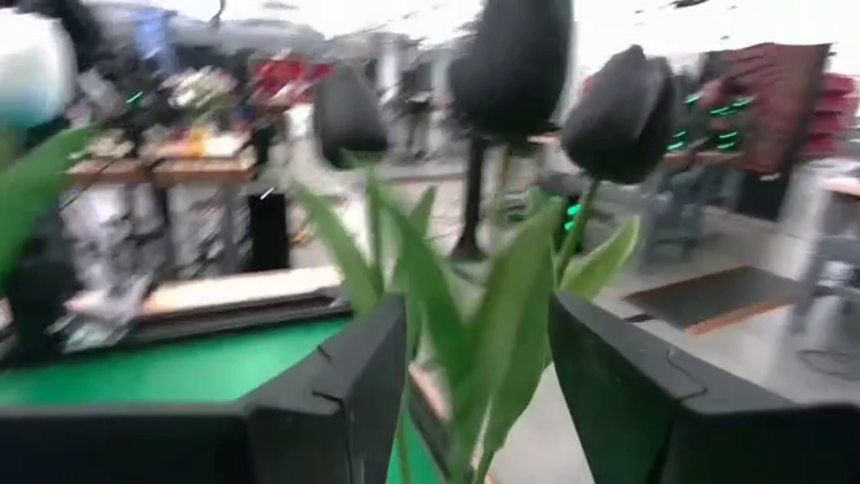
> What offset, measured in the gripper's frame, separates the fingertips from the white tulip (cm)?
To get to the white tulip: 17.4 centimeters left, 6.5 centimeters up and 10.1 centimeters forward.
